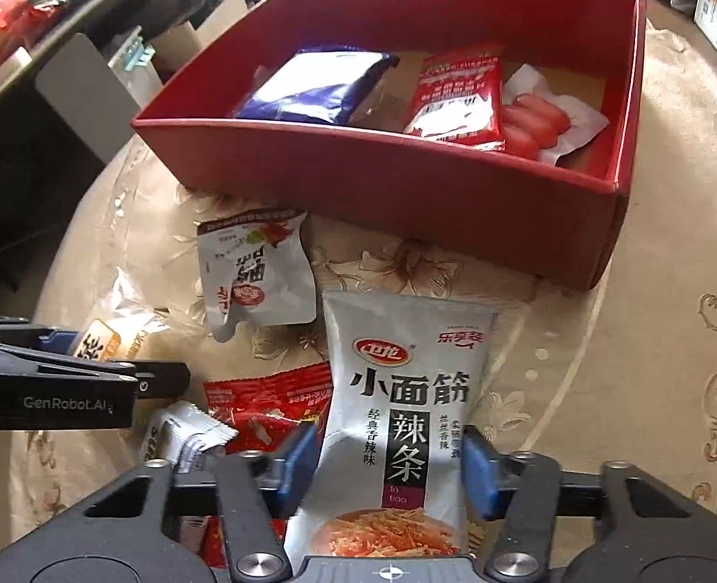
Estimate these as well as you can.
Q1. I'd like the distance from the camera to pixel x=705, y=485. Report lengths in m.
A1. 0.122 m

Q2. Point to the silver spicy-strip bag, then give the depth in m. Write 'absent' for anything that's not in the picture.
A2. x=400, y=403, 0.137 m

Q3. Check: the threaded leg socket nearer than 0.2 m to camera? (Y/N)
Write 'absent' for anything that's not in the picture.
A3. absent

